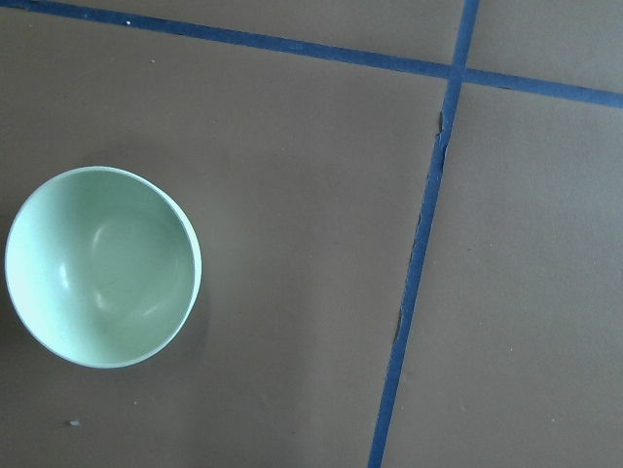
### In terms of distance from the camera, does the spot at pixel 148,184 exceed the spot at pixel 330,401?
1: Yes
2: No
2: No

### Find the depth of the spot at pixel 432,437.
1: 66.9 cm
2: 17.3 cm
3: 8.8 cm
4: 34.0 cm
4: 34.0 cm

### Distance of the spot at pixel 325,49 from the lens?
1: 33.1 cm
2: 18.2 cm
1: 33.1 cm

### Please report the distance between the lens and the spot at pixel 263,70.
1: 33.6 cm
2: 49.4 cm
1: 33.6 cm

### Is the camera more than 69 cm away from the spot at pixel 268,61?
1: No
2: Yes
1: No

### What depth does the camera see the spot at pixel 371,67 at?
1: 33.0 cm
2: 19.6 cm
1: 33.0 cm

